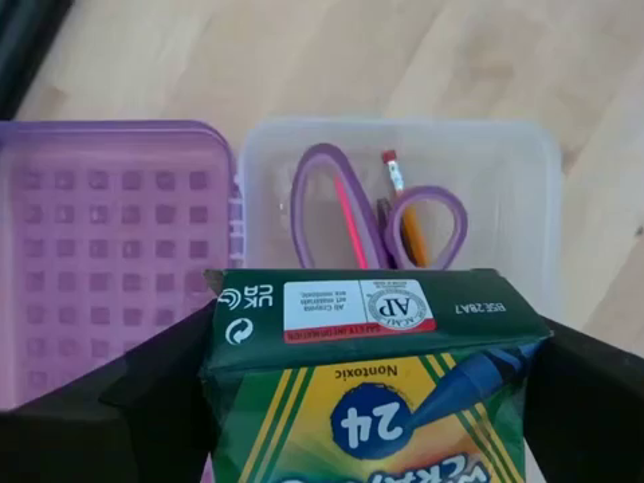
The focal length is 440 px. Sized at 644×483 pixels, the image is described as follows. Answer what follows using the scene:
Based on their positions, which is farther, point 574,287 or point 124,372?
point 574,287

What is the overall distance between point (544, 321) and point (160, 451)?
75 millimetres

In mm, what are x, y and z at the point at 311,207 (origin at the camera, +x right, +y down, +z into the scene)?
(-5, -17, 214)

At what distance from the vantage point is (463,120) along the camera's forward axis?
0.692ft

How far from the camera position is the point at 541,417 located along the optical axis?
0.084m

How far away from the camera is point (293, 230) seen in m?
0.206

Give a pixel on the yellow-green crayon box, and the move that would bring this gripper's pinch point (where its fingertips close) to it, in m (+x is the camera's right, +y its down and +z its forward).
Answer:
(373, 362), offset (-0.001, 0.001, -0.032)

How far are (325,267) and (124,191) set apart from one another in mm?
107

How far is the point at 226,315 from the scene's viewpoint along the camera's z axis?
0.085m

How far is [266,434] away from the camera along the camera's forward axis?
0.254 feet

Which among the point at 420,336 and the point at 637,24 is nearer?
the point at 420,336

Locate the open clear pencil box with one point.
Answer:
(521,201)

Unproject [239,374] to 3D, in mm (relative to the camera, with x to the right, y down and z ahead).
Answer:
(-14, 23, 75)

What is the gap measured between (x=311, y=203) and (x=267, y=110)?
5.0 cm

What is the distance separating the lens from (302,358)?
7.6cm

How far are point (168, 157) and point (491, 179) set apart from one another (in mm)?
159

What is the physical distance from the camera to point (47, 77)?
0.215 meters

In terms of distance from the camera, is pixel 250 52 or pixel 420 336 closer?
pixel 420 336

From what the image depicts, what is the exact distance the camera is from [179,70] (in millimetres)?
213
